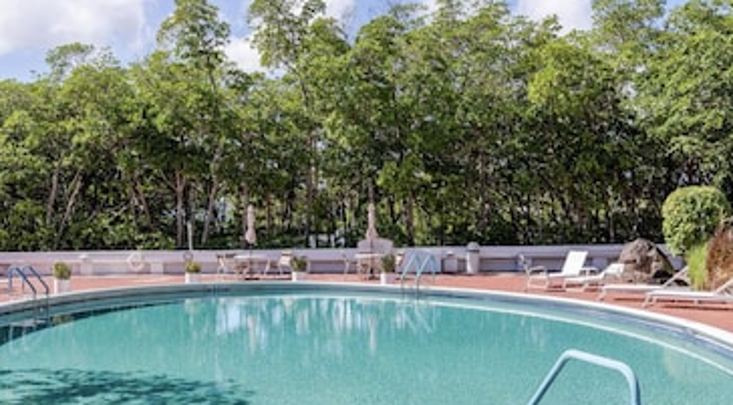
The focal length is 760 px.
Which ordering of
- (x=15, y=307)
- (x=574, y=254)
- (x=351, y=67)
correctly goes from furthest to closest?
(x=351, y=67)
(x=574, y=254)
(x=15, y=307)

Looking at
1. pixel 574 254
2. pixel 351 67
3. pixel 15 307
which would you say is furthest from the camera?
pixel 351 67

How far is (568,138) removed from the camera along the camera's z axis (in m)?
22.7

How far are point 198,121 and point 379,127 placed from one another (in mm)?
5198

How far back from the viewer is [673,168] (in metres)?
23.0

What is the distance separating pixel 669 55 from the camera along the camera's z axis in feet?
71.6

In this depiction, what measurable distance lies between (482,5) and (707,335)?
15.8 metres

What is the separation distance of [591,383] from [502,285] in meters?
9.20

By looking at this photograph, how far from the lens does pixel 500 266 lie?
69.2 ft

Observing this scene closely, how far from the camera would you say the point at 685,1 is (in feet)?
73.0

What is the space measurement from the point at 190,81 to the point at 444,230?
8.80 metres

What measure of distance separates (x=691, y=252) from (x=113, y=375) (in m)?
11.0

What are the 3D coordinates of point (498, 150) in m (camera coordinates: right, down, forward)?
(3.92, -1.54, 22.89)

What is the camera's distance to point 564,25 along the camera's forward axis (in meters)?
24.4

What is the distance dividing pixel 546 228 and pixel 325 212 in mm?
7019

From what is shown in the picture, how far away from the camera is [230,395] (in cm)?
754

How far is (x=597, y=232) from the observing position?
24.1 metres

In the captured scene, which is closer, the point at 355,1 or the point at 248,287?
the point at 248,287

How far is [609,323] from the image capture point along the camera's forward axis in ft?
39.9

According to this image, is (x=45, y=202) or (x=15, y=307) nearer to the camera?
(x=15, y=307)

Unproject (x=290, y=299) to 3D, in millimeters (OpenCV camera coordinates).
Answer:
(-1626, 2088, 16375)

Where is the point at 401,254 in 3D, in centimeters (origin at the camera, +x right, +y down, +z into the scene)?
(93, 139, 2019)
